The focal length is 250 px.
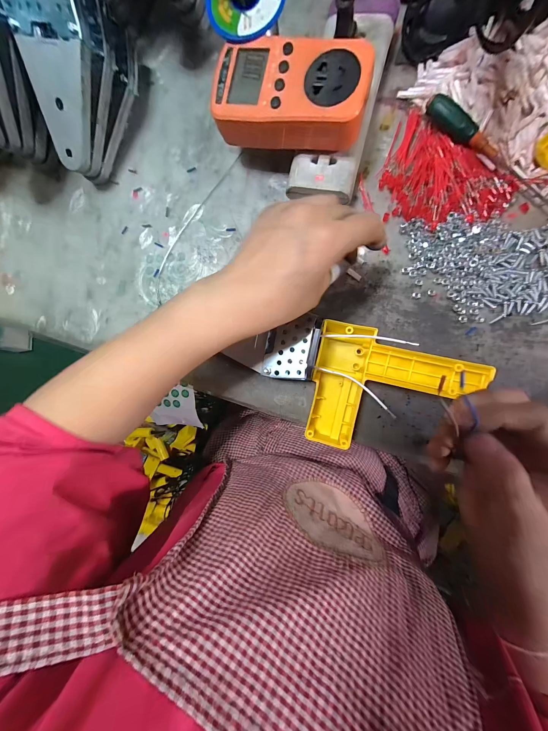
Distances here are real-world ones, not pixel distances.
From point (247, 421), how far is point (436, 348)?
0.292 metres

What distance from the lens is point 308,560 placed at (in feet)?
0.634

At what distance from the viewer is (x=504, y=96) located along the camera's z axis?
221 mm

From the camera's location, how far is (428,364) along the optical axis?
22.7 cm

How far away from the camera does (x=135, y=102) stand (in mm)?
278

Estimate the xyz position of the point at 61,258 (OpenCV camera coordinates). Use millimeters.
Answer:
(-256, -129, 302)

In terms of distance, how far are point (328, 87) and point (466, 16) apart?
0.160 metres

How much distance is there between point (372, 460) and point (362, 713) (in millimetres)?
258

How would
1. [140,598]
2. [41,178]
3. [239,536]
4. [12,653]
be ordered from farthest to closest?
[41,178] > [239,536] > [140,598] > [12,653]

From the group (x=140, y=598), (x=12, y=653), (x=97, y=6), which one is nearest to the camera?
(x=12, y=653)

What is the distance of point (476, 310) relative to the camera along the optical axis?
0.236 m

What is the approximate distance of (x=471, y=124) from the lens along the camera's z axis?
0.216 m

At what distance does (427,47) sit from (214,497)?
46.3cm

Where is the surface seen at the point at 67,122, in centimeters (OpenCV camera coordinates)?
(-20.3, -23.8, 24.6)

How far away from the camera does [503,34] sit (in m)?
0.220

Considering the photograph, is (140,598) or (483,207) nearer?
(140,598)

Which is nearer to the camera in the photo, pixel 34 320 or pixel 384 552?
pixel 384 552

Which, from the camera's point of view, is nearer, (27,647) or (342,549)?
(27,647)

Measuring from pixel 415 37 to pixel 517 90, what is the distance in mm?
105

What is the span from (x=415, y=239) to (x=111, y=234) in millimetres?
332

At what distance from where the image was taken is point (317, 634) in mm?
149

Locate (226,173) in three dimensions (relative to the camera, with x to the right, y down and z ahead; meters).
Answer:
(-0.051, -0.208, 0.272)

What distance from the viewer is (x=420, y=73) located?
236 millimetres
